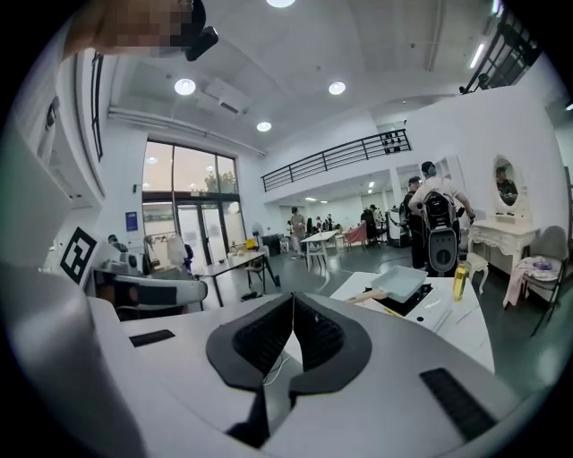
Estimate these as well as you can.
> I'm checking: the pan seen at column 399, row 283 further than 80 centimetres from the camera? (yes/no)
No.
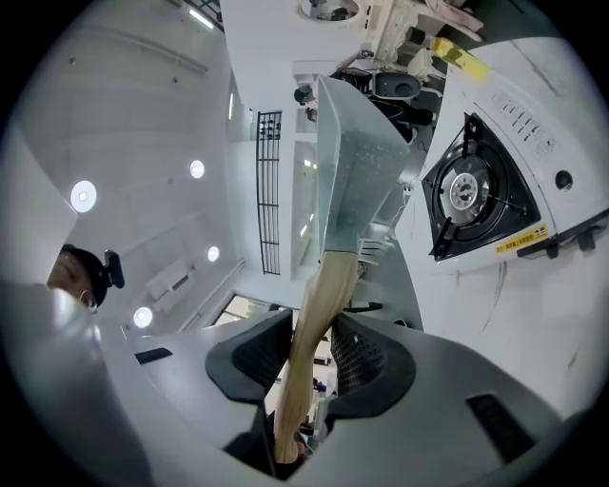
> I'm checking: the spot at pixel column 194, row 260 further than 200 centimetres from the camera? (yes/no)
Yes.
